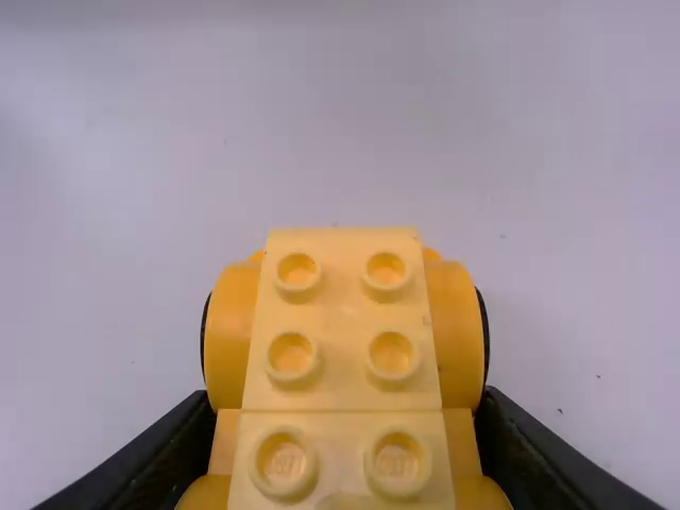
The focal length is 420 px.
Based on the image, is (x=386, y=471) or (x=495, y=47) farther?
(x=495, y=47)

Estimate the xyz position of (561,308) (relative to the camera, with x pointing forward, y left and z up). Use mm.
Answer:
(117, -62, -14)

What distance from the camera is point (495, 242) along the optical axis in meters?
0.132

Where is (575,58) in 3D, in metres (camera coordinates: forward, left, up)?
(0.193, -0.110, 0.094)

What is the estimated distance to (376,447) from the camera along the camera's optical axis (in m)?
0.059

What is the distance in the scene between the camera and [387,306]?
0.238 feet

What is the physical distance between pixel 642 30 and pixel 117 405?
27.6 centimetres

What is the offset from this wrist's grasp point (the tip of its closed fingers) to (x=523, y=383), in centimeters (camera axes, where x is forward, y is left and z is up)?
(1.0, -4.5, 0.4)

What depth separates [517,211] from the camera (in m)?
0.139

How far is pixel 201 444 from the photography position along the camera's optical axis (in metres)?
0.085

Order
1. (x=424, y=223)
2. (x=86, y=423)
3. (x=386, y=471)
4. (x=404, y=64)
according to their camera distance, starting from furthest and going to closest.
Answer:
(x=404, y=64) → (x=424, y=223) → (x=86, y=423) → (x=386, y=471)

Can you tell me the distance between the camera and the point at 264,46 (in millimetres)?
208

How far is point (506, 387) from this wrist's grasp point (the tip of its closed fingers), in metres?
0.042

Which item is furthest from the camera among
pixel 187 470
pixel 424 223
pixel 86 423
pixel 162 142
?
pixel 162 142

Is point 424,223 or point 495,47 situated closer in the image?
point 424,223

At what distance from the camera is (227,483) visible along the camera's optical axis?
0.234 ft

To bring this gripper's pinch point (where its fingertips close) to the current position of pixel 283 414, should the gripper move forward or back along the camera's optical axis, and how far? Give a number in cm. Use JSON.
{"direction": "back", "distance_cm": 3.2}

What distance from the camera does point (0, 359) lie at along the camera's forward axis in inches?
4.45

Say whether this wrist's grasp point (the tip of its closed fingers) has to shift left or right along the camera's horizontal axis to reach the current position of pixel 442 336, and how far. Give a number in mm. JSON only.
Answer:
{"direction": "right", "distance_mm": 18}

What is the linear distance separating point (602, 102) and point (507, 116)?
43mm

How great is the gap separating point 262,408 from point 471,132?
13.9cm

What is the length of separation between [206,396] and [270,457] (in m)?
0.035

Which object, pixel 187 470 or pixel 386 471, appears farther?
pixel 187 470

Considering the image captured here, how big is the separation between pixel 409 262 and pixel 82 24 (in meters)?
0.254

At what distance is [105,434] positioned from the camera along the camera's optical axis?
10.1 cm

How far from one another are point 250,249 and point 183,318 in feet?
0.096

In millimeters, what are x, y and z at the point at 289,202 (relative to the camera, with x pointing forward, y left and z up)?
(144, 18, 20)
